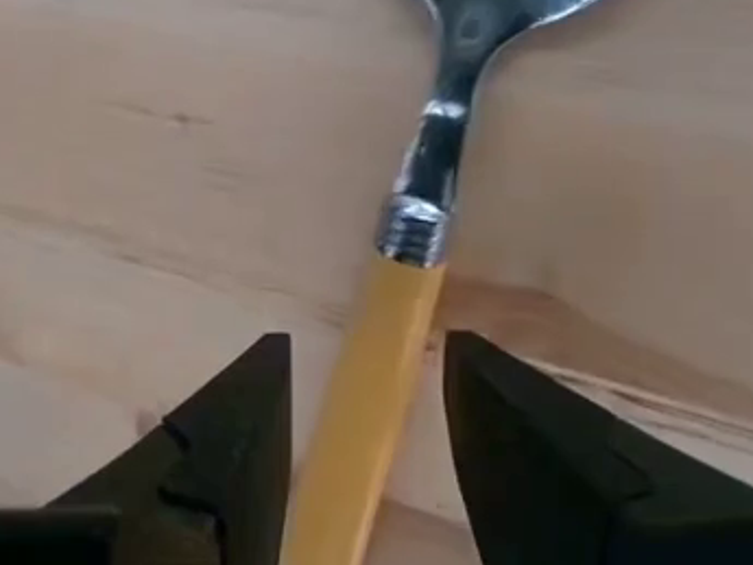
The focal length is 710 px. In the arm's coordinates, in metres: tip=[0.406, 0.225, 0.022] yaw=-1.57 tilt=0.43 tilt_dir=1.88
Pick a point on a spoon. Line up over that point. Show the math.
Spoon: pixel (439, 219)
Spot straight below the gripper: (413, 301)
Offset right in the image ≈ 0.003 m
Offset up in the image ≈ 0.015 m
Image right, in the arm's axes = (cos(yaw), sin(yaw)) = (cos(-1.57), sin(-1.57)) = (0.001, -1.000)
Image up, in the arm's axes = (-sin(yaw), cos(yaw)) = (1.000, 0.001)
Move = offset right * image right + offset up * image up = 0.003 * (0.001, -1.000) + 0.015 * (1.000, 0.001) = (0.015, -0.003) m
Target = tip + move = (0.406, 0.225) + (0.015, -0.003) = (0.421, 0.222) m
Length of the move = sqrt(0.015^2 + (-0.003)^2) = 0.015 m
Already lined up (within 0.02 m)? 0.015 < 0.02, so yes
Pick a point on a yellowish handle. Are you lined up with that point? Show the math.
Yellowish handle: pixel (361, 415)
Spot straight below the gripper: (413, 301)
Offset right in the image ≈ -0.007 m
Offset up in the image ≈ -0.026 m
Image right, in the arm's axes = (cos(yaw), sin(yaw)) = (cos(-1.57), sin(-1.57)) = (0.001, -1.000)
Image up, in the arm's axes = (-sin(yaw), cos(yaw)) = (1.000, 0.001)
Move = offset right * image right + offset up * image up = -0.007 * (0.001, -1.000) + (-0.026) * (1.000, 0.001) = (-0.026, 0.007) m
Target = tip + move = (0.406, 0.225) + (-0.026, 0.007) = (0.380, 0.232) m
Length of the move = sqrt((-0.026)^2 + 0.007^2) = 0.027 m
Lined up (within 0.02 m)? 0.027 >= 0.02, so no
